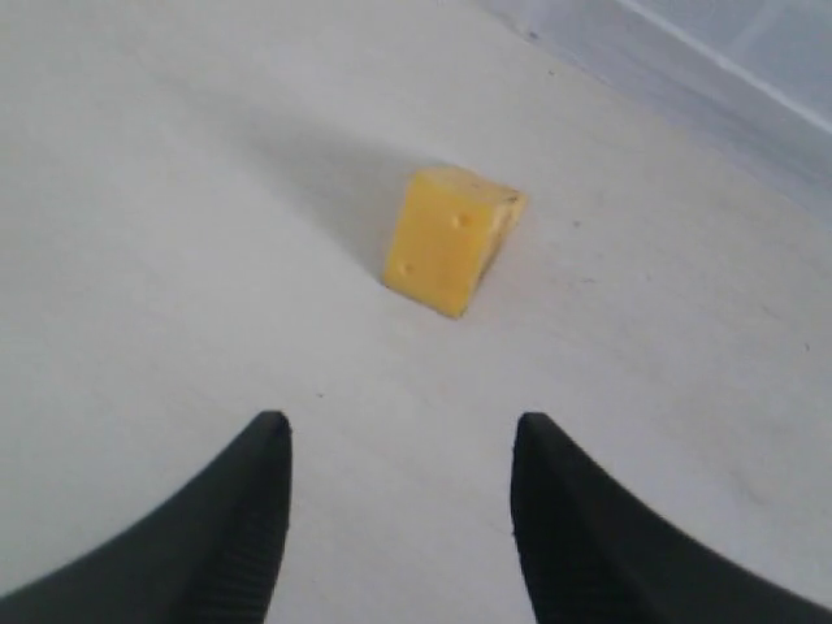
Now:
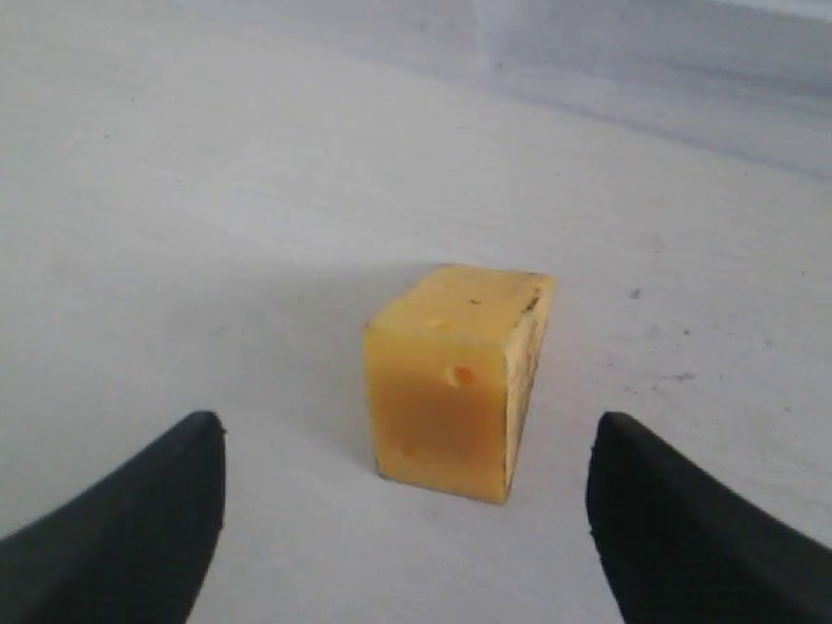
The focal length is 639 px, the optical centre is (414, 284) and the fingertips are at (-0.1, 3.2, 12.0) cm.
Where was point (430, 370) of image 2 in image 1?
[444, 212]
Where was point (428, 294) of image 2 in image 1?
[446, 172]
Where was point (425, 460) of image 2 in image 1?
[417, 277]
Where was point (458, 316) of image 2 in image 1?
[466, 188]
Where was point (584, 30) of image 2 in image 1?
[603, 29]
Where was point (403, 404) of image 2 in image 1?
[417, 234]
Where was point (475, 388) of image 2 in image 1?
[468, 230]
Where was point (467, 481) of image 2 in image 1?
[439, 296]
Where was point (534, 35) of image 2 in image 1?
[567, 21]
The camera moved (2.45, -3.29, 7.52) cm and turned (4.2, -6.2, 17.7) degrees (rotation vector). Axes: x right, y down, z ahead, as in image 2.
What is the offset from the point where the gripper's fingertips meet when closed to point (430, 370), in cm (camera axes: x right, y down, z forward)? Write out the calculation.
Same point in image 1: (444, 212)
Lens distortion: small
Corrected for the turn = (444, 212) rotated by (-4.2, 6.2, -17.7) degrees = (496, 242)
Shift in y = 242 - 370 = -128 px
Pixels from centre = 242 - 284 = -42 px
Depth = (focal length * move down - pixels from centre * move ahead) / shift = (639 * (-3.29) - (-42) * 7.52) / (-128) = (-2102.31 - (-315.84)) / (-128) = -1786.47 / (-128) = 14.0 cm
Right of the camera = (x - centre x) * depth / focal length = (430 - 414) * 14.0 / 639 = 0.4 cm
Down from the camera = (y - centre y) * depth / focal length = (370 - 284) * 14.0 / 639 = 1.9 cm
From the fingertips = (right, down, depth) - fingertips = (0.4, 1.9, 14.0) - (-0.1, 3.2, 12.0) = (0.5, -1.3, 2.0) cm
Between the fingers? no
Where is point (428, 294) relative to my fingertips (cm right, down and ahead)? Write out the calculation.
Same point in image 1: (446, 172)
Lens distortion: small
Corrected for the turn = (446, 172) rotated by (-4.2, 6.2, -17.7) degrees = (486, 203)
Shift in y = 203 - 294 = -91 px
Pixels from centre = 203 - 284 = -81 px
Depth = (focal length * move down - pixels from centre * move ahead) / shift = (639 * (-3.29) - (-81) * 7.52) / (-91) = (-2102.31 - (-609.12)) / (-91) = -1493.19 / (-91) = 16.4 cm
Right of the camera = (x - centre x) * depth / focal length = (428 - 414) * 16.4 / 639 = 0.4 cm
Down from the camera = (y - centre y) * depth / focal length = (294 - 284) * 16.4 / 639 = 0.3 cm
From the fingertips = (right, down, depth) - fingertips = (0.4, 0.3, 16.4) - (-0.1, 3.2, 12.0) = (0.5, -2.9, 4.4) cm
Between the fingers? no
